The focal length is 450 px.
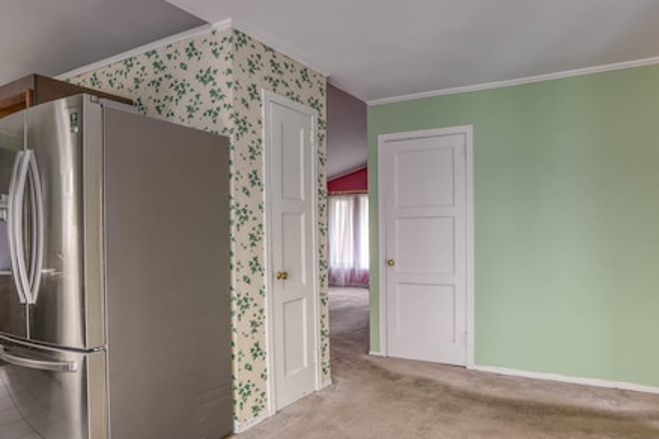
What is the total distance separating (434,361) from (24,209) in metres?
3.20

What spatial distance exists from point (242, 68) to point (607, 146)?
269 cm

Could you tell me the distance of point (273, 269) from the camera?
116 inches

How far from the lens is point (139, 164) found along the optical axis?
2259mm

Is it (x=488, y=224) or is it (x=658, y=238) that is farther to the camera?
(x=488, y=224)

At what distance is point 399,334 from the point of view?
4106mm

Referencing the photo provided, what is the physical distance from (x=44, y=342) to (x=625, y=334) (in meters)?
3.68

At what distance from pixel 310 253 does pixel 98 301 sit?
1541mm

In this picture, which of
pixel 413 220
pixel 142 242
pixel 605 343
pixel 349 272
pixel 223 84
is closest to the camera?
pixel 142 242

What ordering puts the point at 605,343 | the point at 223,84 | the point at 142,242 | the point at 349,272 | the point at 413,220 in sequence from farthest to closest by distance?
the point at 349,272
the point at 413,220
the point at 605,343
the point at 223,84
the point at 142,242

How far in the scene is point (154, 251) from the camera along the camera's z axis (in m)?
2.30

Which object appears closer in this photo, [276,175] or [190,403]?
[190,403]

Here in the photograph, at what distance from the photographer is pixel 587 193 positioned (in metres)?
3.33

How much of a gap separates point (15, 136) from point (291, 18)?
155 centimetres

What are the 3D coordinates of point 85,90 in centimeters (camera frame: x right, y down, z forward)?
(-151, -79, 298)

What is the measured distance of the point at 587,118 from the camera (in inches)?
132

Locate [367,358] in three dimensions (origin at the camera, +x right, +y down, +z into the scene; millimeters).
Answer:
(370, 1316, 4138)

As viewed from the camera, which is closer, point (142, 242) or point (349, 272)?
point (142, 242)

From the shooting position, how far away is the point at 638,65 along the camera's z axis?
3168mm

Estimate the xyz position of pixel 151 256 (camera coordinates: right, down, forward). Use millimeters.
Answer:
(-872, 188, 2287)

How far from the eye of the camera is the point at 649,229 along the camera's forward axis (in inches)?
122

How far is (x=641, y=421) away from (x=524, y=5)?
2.60 meters

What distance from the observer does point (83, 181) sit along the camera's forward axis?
206 centimetres
